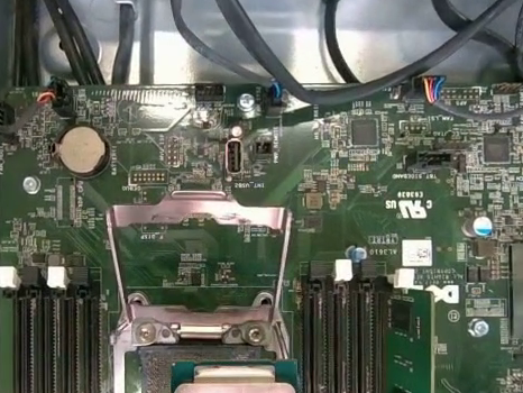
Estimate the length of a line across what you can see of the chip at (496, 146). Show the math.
True span: about 1.3 cm
Edge pixels: (496, 134), (496, 163)
Apparent span = 163 - 134 = 29 px
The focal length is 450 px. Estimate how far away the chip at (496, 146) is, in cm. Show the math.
Depth = focal length * true span / apparent span = 450 * 1.3 / 29 = 20.2 cm
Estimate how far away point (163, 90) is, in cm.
19.6
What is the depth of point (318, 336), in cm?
19.0
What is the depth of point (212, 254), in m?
0.194
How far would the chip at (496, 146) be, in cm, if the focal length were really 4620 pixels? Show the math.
Depth = focal length * true span / apparent span = 4620 * 1.3 / 29 = 207.1 cm
